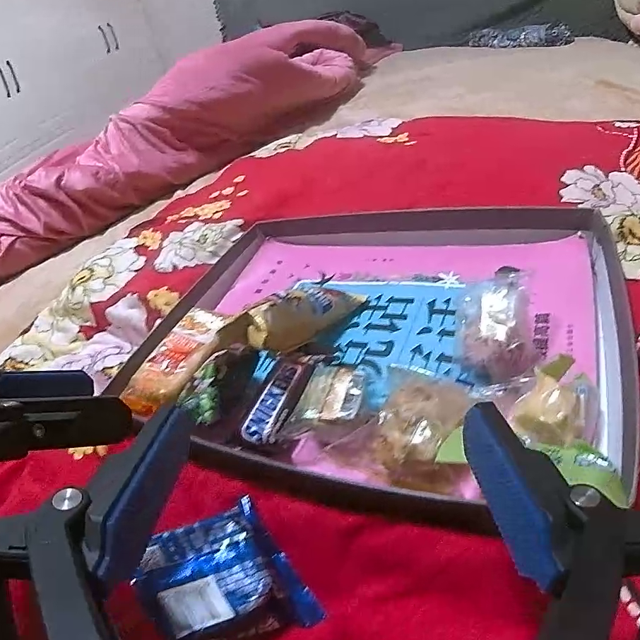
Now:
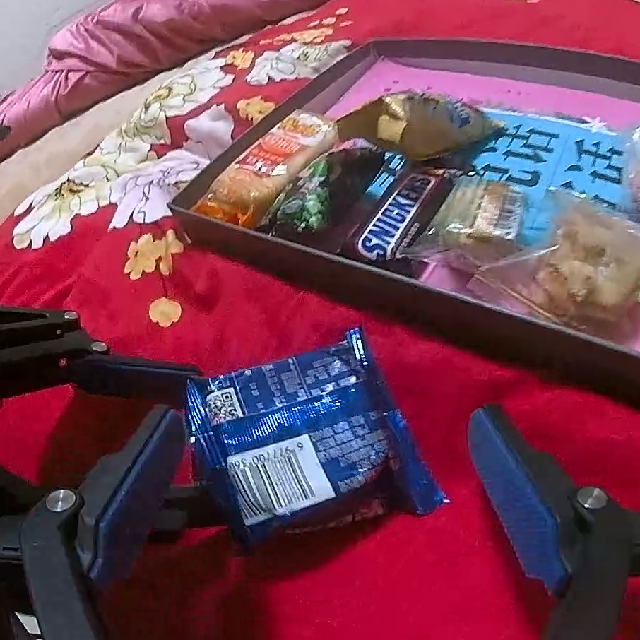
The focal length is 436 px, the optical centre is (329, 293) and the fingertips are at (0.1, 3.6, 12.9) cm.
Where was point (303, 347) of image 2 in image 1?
[210, 511]
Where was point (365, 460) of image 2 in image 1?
[254, 591]
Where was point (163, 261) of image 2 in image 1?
[99, 444]
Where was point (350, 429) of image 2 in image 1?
[242, 570]
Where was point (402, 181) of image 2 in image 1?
[276, 372]
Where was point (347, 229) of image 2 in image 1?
[235, 417]
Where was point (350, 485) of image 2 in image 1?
[245, 609]
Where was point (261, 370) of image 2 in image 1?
[176, 532]
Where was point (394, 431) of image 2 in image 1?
[279, 569]
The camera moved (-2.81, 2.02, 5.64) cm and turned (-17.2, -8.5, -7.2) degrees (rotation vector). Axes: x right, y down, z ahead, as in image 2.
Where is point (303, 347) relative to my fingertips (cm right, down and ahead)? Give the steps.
Match in image 1: (210, 511)
Lens distortion: too large to triangulate
Depth ≈ 16.7 cm
Right of the camera = (x - centre x) * depth / focal length = (303 - 329) * 16.7 / 436 = -1.0 cm
Down from the camera = (y - centre y) * depth / focal length = (347 - 293) * 16.7 / 436 = 2.1 cm
From the fingertips = (right, down, depth) - fingertips = (-1.0, 2.1, 16.7) - (0.1, 3.6, 12.9) = (-1.1, -1.5, 3.8) cm
Between the fingers? no
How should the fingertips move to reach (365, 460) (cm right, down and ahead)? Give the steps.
Match in image 1: (254, 591)
Lens distortion: too large to triangulate
Depth ≈ 12.4 cm
Right of the camera ≈ 1.1 cm
Down from the camera ≈ 5.0 cm
From the fingertips = (right, down, depth) - fingertips = (1.1, 5.0, 12.4) - (0.1, 3.6, 12.9) = (1.0, 1.4, -0.5) cm
Between the fingers? maybe
